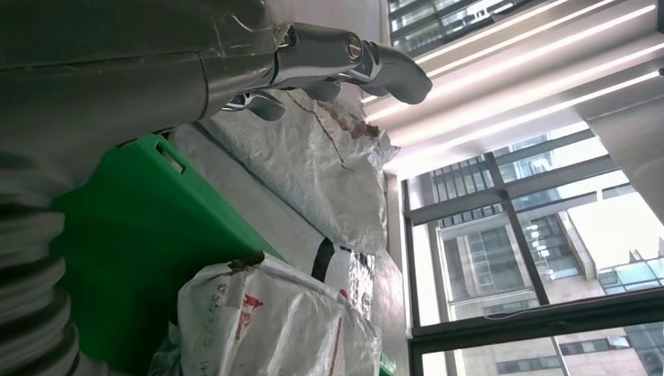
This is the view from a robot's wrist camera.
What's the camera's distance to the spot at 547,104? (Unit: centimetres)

358.0cm

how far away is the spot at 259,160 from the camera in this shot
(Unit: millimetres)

377mm

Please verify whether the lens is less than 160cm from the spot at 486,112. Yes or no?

No

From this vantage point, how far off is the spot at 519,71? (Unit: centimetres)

362.5cm

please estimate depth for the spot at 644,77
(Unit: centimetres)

329.4cm

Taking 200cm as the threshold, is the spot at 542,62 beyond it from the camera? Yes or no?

Yes

